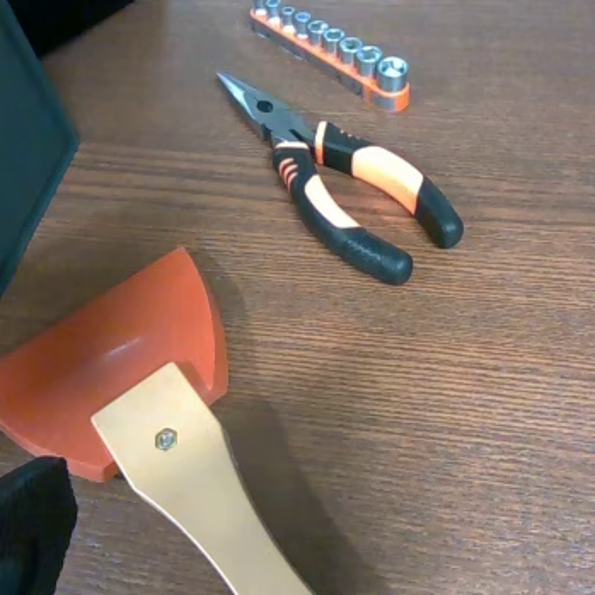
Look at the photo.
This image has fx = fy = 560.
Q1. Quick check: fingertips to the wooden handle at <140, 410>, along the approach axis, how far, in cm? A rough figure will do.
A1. 8

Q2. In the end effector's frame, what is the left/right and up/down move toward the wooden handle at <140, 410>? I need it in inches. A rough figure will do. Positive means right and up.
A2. -3, -2

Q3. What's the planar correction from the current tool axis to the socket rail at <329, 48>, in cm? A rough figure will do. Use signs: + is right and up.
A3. -1, 6

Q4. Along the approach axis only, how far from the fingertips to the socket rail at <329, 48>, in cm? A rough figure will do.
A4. 26

